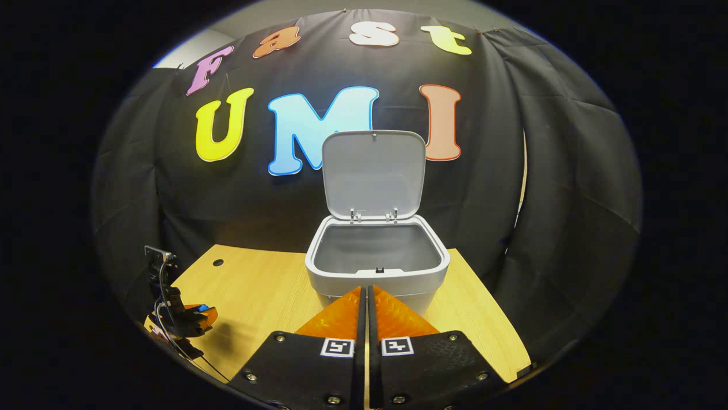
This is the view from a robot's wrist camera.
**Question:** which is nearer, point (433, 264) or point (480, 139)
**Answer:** Point (433, 264)

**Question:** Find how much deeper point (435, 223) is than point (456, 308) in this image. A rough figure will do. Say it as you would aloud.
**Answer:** Twenty-six centimetres

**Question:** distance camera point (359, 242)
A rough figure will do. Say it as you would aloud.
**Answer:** Forty centimetres

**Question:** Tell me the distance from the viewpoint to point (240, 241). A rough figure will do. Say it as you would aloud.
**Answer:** Sixty-five centimetres

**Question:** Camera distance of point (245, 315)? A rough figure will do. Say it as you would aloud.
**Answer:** Thirty-four centimetres

